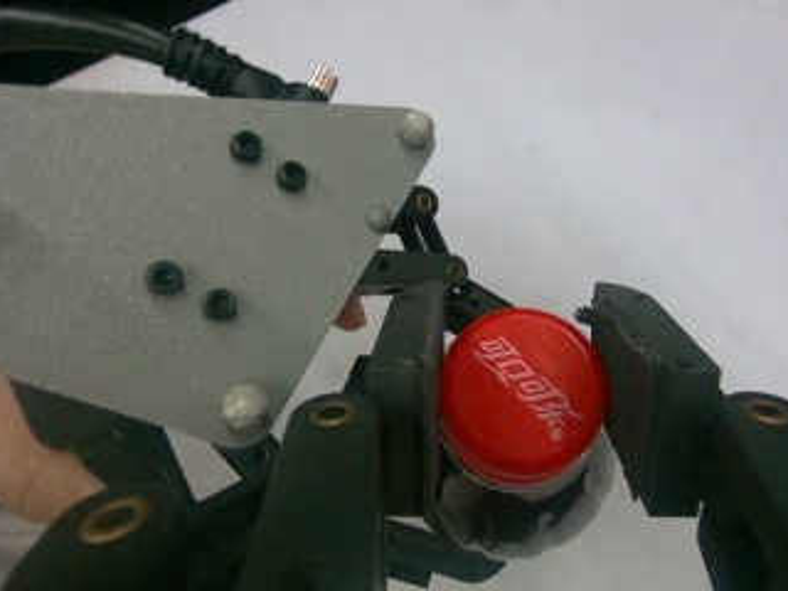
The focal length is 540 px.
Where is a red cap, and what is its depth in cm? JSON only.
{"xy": [520, 380], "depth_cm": 10.2}
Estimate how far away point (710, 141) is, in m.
0.329
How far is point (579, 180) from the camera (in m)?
0.323
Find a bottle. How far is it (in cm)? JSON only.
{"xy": [528, 461], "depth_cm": 9.8}
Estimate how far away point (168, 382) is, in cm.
5.7
